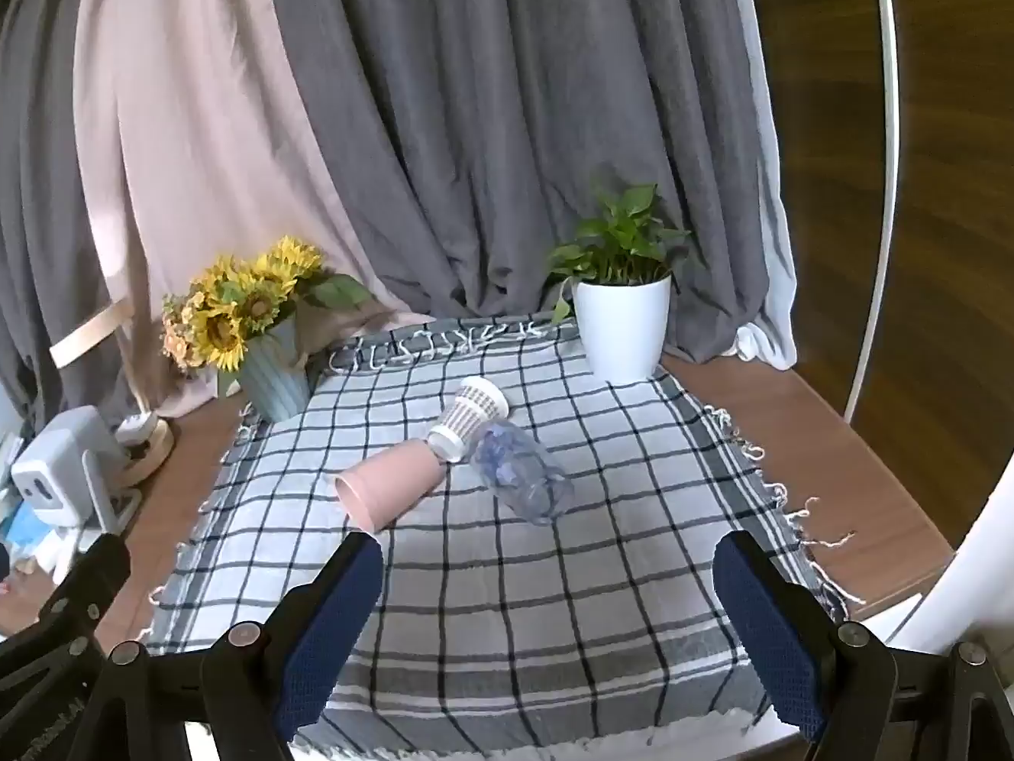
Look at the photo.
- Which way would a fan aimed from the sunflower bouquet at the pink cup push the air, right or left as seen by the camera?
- right
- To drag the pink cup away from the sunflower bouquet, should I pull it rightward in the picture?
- yes
